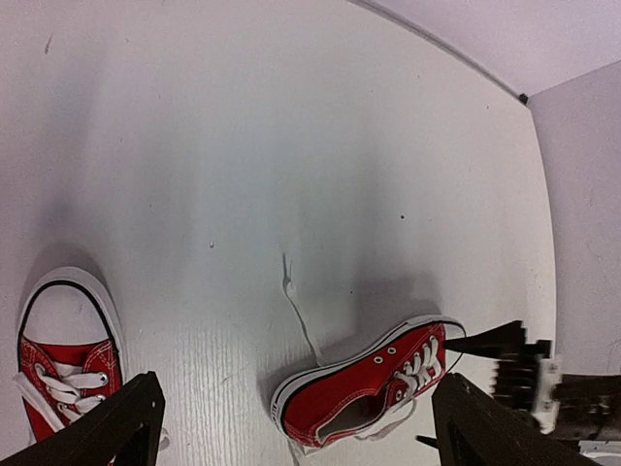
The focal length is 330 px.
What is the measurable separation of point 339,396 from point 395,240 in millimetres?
193

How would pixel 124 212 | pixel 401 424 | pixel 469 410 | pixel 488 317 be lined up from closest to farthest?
1. pixel 469 410
2. pixel 124 212
3. pixel 401 424
4. pixel 488 317

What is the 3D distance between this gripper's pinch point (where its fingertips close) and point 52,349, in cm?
18.5

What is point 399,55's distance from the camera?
0.440 m

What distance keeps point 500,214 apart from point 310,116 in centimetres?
38.7

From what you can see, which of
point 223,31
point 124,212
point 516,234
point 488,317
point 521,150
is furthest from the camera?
point 521,150

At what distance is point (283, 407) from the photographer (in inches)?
10.19

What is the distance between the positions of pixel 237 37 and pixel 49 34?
0.662ft

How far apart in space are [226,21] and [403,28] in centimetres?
30.8

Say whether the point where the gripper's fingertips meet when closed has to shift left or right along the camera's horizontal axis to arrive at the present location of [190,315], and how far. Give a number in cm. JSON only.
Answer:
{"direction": "left", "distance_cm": 9.3}

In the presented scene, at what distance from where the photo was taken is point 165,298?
25.0 cm

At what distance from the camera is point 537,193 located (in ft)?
2.000

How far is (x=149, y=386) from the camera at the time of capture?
3.44 inches

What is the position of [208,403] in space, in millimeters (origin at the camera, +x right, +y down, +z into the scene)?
(-81, 152, 251)

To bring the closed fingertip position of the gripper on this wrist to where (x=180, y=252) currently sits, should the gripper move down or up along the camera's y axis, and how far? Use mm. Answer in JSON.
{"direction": "up", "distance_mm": 30}

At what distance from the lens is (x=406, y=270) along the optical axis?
0.376 meters

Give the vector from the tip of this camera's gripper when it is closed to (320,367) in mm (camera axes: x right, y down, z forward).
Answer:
(18, 85, 209)

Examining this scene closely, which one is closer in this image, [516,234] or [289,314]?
[289,314]

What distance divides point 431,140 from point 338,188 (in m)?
0.193

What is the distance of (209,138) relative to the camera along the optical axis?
287 mm

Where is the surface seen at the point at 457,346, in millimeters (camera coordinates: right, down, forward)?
(139, 106, 260)

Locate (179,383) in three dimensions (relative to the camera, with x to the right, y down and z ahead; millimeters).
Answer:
(-102, 131, 243)

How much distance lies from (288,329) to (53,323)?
200 mm

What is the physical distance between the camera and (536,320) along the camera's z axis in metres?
0.542

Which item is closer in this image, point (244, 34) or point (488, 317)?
point (244, 34)

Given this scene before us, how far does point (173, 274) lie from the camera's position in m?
0.256

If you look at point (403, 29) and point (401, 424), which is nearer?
point (401, 424)
